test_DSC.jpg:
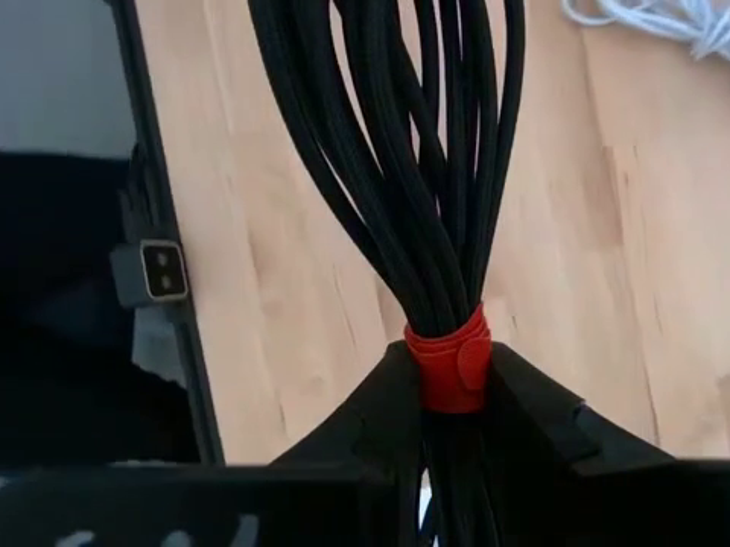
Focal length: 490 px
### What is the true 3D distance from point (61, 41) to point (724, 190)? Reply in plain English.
My estimate is 0.551 m.

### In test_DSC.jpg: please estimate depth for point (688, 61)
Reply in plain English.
The depth is 0.331 m.

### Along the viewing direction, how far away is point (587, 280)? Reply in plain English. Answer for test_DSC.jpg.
I'd say 0.349 m.

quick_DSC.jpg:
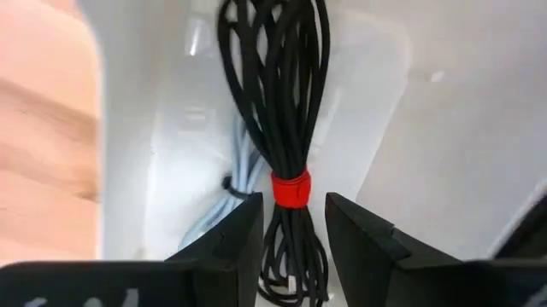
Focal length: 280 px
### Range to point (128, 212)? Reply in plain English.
Maybe 0.165 m.

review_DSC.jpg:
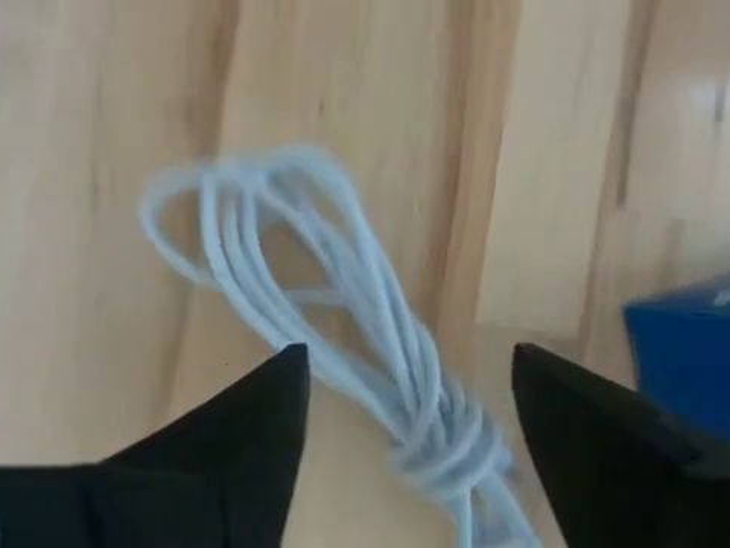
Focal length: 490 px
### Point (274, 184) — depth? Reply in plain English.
Somewhere near 0.142 m.

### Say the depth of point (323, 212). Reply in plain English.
Point (323, 212) sits about 0.148 m away.

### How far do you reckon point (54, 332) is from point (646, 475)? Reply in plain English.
About 0.148 m apart.

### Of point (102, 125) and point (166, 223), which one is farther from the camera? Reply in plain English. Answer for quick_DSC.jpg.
Looks like point (166, 223).

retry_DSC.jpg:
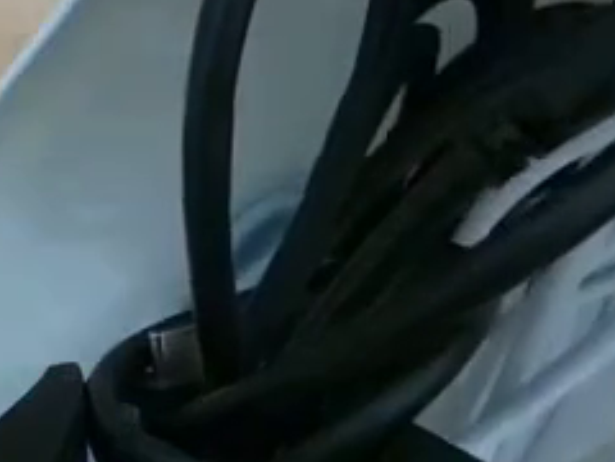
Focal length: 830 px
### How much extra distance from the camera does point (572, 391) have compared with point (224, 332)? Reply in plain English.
Roughly 0.077 m.

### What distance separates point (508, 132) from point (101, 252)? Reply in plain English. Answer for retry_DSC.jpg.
Approximately 0.098 m.

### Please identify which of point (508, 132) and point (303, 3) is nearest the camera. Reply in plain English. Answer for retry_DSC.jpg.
point (508, 132)

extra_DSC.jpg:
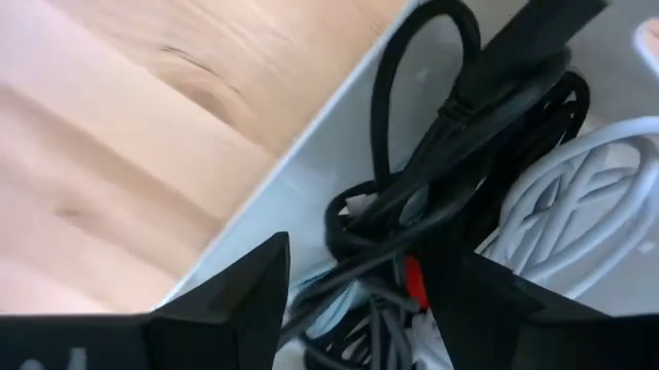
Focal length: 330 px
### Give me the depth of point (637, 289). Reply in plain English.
Estimated at 0.160 m.

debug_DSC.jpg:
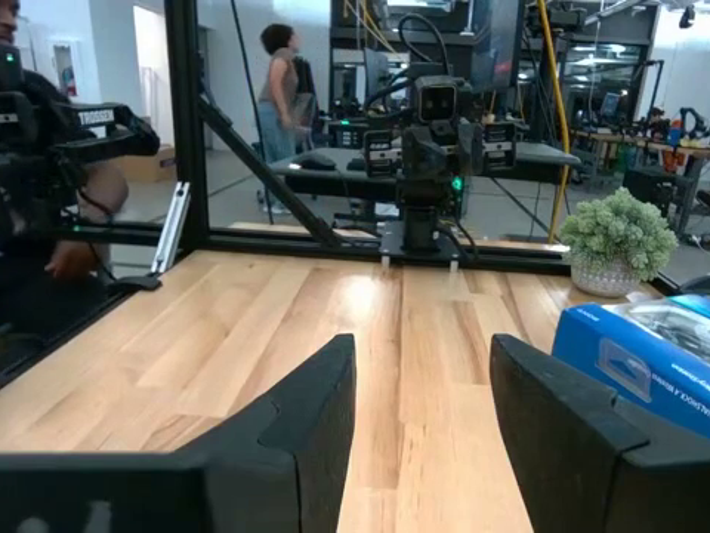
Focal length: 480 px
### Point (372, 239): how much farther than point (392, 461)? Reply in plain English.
Roughly 0.463 m.

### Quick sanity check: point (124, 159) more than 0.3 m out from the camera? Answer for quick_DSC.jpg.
nope

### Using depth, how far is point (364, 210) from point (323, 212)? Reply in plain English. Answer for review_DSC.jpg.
Around 0.017 m.

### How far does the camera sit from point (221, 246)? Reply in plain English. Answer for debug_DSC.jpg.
About 0.783 m.

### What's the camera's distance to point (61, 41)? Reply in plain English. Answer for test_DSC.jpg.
It's 0.447 m away.

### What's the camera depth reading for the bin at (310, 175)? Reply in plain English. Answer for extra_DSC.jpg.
Looks like 0.147 m.

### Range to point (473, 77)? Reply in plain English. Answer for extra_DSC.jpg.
Its depth is about 0.090 m.

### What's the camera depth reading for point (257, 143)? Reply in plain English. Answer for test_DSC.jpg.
Looks like 0.395 m.

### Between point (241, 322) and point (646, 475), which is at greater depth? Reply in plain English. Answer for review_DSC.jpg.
My answer is point (241, 322).

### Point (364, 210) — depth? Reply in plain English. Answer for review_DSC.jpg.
The depth is 0.160 m.

